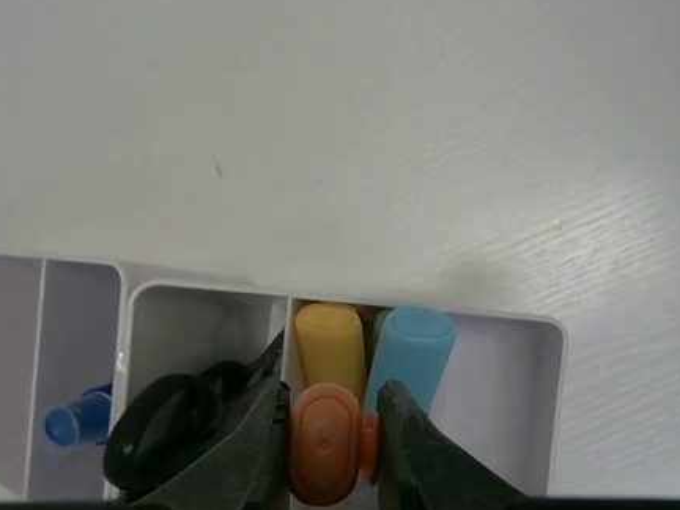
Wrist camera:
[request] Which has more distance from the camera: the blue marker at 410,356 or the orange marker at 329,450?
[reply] The blue marker
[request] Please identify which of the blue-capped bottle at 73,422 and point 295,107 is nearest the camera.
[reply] The blue-capped bottle at 73,422
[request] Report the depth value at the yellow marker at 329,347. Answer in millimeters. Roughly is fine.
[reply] 208 millimetres
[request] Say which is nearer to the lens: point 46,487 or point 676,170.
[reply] Point 46,487
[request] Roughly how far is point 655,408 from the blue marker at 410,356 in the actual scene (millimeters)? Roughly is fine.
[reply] 168 millimetres
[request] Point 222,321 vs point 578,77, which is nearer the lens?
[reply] Point 222,321
